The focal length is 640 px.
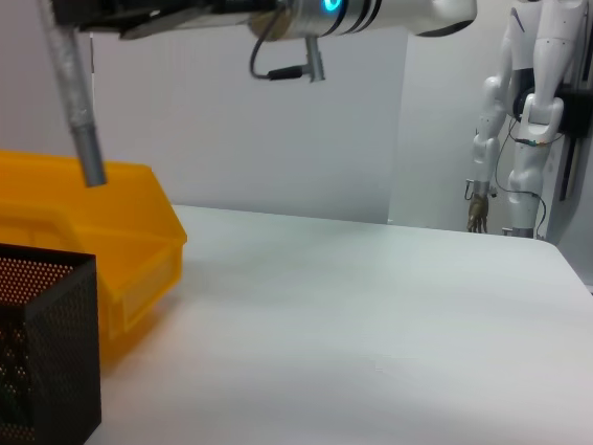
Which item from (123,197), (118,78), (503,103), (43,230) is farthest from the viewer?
(503,103)

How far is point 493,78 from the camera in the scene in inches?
89.04

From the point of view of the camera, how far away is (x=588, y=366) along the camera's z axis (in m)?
0.499

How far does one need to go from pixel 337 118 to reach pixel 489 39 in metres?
1.781

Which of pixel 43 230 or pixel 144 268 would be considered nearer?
pixel 43 230

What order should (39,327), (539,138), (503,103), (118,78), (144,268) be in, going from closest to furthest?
(39,327), (144,268), (118,78), (539,138), (503,103)

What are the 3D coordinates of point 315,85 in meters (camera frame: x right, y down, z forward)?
(0.024, -0.174, 0.808)

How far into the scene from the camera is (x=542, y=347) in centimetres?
52.5

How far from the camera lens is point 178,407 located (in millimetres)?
412

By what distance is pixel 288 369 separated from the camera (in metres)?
0.465

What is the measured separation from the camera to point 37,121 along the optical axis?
2.313ft

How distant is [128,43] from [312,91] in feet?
0.793

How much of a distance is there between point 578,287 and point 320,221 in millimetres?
309

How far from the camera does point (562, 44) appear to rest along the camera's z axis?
68.84 inches

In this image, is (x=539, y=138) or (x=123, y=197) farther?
(x=539, y=138)

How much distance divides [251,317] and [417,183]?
213.6 cm

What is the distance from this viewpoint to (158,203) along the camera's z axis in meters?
0.537

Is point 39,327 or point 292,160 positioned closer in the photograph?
point 39,327

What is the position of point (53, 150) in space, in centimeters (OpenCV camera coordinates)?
(-28.4, -8.5, 74.2)

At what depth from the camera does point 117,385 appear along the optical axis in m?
0.432

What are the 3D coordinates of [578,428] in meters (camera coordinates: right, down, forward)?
(0.182, 0.133, 0.420)

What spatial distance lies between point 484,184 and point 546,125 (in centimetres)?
56.9

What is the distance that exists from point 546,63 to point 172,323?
156.7 centimetres
